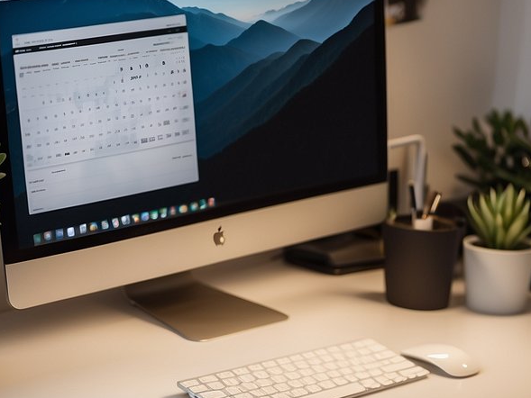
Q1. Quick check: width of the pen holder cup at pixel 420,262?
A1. The real width of the pen holder cup at pixel 420,262 is roughly 0.09 meters.

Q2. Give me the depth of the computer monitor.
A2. The estimated depth of the computer monitor from the camera is 2.34 meters.

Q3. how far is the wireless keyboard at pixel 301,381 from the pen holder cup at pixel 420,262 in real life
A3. The distance from the pen holder cup at pixel 420,262 to the wireless keyboard at pixel 301,381 is 0.32 meters.

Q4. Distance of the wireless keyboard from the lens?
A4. The distance from the camera to the wireless keyboard is 2.18 meters.

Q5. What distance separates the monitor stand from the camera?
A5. The monitor stand is at a depth of 2.44 meters.

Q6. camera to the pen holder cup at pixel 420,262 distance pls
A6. The pen holder cup at pixel 420,262 has a depth from the camera of 2.43 meters.

